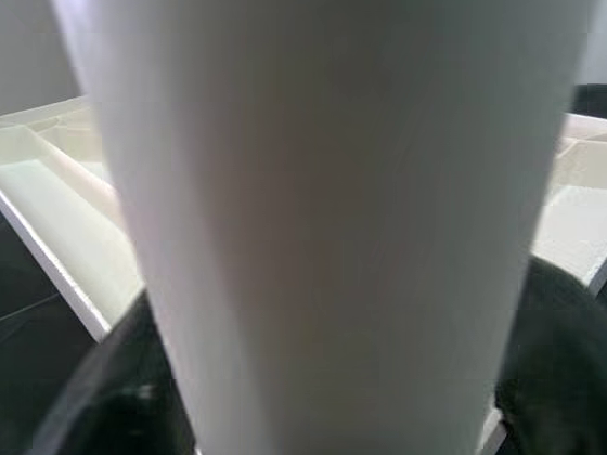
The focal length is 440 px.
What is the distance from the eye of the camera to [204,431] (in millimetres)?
64

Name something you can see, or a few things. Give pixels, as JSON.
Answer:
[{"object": "leg", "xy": [321, 223]}]

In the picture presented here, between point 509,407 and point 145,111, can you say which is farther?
point 509,407

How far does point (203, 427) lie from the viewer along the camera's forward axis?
64mm

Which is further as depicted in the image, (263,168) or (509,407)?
(509,407)

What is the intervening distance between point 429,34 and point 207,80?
0.021 meters

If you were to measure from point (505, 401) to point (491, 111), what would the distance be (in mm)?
47

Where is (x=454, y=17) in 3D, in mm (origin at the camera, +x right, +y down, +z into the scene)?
(14, -19, 39)

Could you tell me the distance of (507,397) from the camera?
0.068m

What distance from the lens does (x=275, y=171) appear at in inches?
1.82

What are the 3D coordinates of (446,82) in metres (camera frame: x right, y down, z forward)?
(0.014, -0.014, 0.042)

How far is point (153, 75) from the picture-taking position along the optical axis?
44 millimetres

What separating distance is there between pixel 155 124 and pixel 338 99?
0.065ft

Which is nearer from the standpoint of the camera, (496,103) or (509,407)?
(496,103)

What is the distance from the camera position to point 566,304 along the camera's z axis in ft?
0.211

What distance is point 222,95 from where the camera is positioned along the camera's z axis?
4.3 centimetres

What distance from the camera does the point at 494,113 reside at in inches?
1.77
